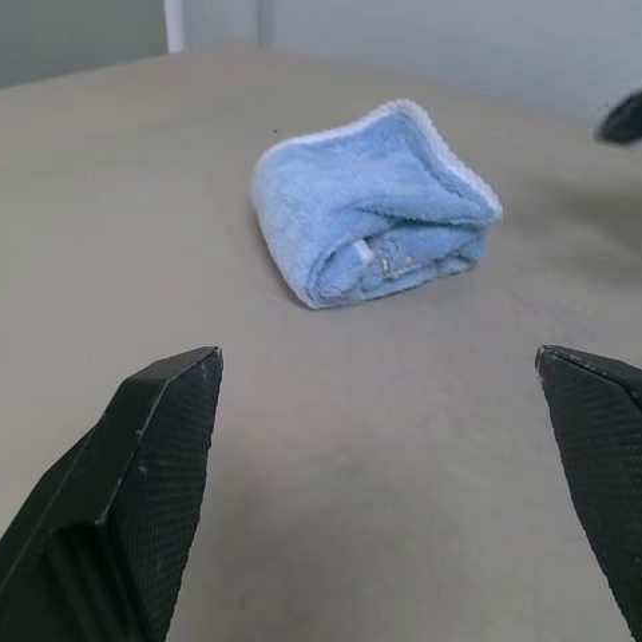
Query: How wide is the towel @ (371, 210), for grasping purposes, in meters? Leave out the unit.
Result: 0.118
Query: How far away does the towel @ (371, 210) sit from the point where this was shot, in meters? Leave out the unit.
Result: 0.268
